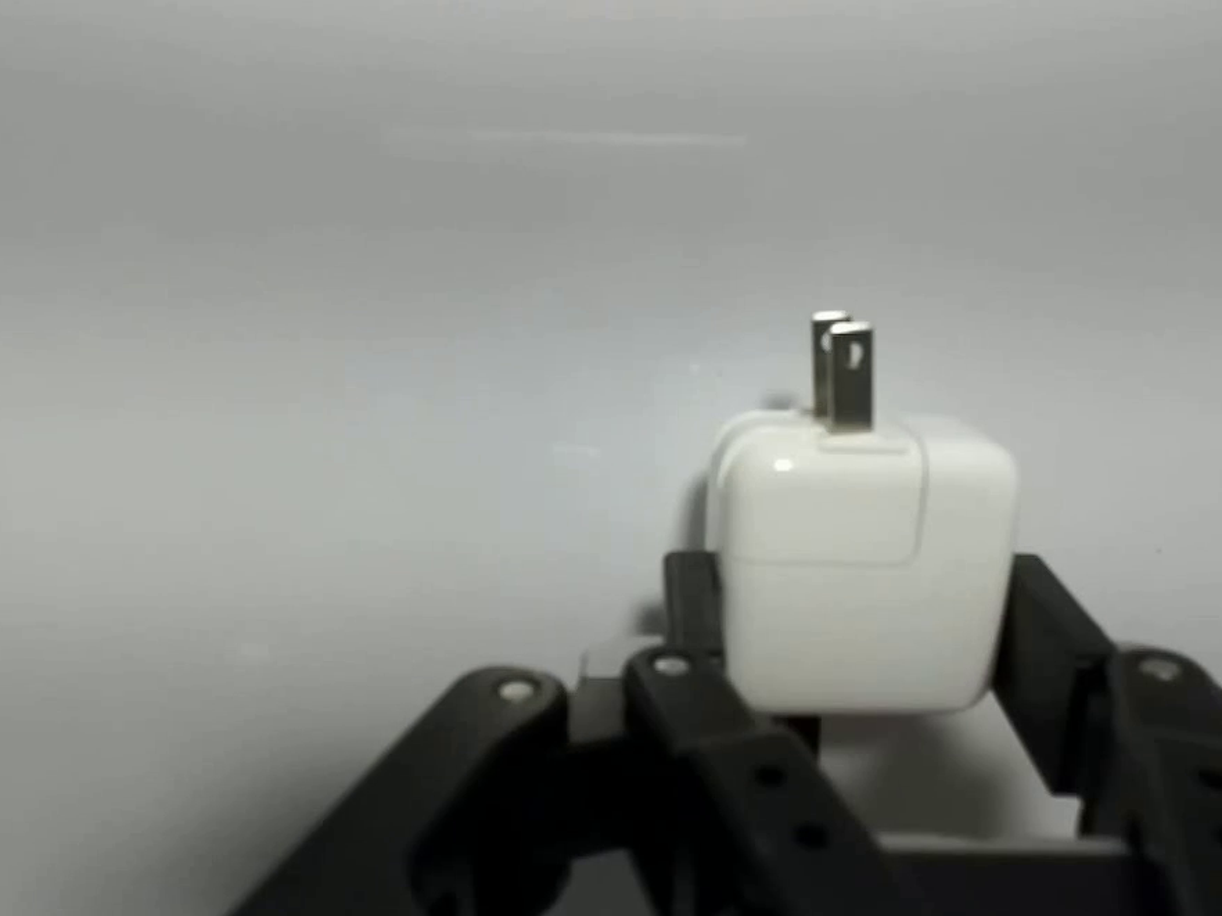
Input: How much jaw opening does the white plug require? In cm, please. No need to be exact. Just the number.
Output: 5
